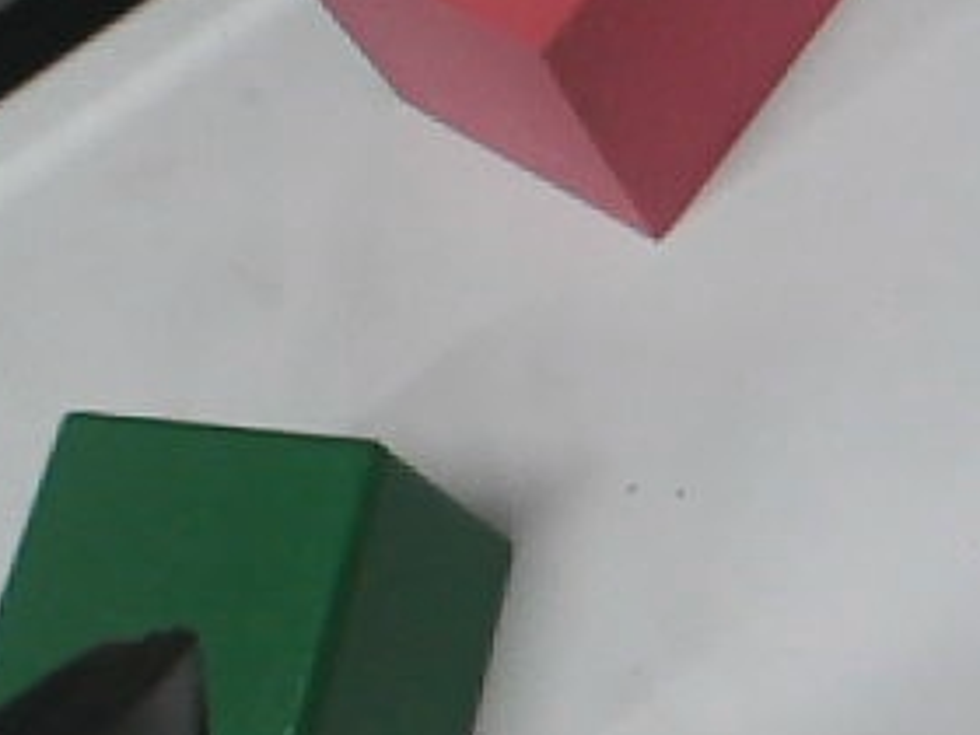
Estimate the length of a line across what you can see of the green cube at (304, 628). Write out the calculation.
Real span ~ 6.7 cm
Opposite edges: (15, 561), (485, 671)
Apparent span = sqrt((485 - 15)**2 + (671 - 561)**2) = 483 px
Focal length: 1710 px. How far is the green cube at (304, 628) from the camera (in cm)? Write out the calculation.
Depth = focal length * real span / apparent span = 1710 * 6.7 / 483 = 23.7 cm
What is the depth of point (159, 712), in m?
0.101
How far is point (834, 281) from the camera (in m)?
0.271
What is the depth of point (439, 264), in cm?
29.0
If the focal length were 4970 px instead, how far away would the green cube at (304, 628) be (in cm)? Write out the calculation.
Depth = focal length * real span / apparent span = 4970 * 6.7 / 483 = 68.9 cm
